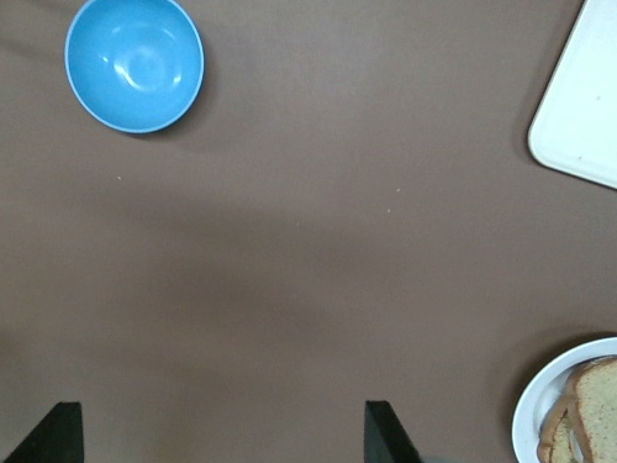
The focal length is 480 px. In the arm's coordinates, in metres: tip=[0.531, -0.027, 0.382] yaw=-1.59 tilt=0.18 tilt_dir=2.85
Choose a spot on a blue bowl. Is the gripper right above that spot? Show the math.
Blue bowl: at (135, 57)
Going straight down, the gripper lands at: (262, 198)
Error right in the image ~ -0.127 m
Error up in the image ~ 0.151 m
Image right, in the arm's axes = (cos(yaw), sin(yaw)) = (cos(-1.59), sin(-1.59)) = (-0.019, -1.000)
Image up, in the arm's axes = (-sin(yaw), cos(yaw)) = (1.000, -0.019)
Move = error right * image right + error up * image up = -0.127 * (-0.019, -1.000) + 0.151 * (1.000, -0.019) = (0.153, 0.124) m
New position = tip + move = (0.531, -0.027) + (0.153, 0.124) = (0.684, 0.097) m
Length of the move = sqrt(0.153**2 + 0.124**2) = 0.197 m
Lined up (within 0.02 m)? 0.197 >= 0.02, so no
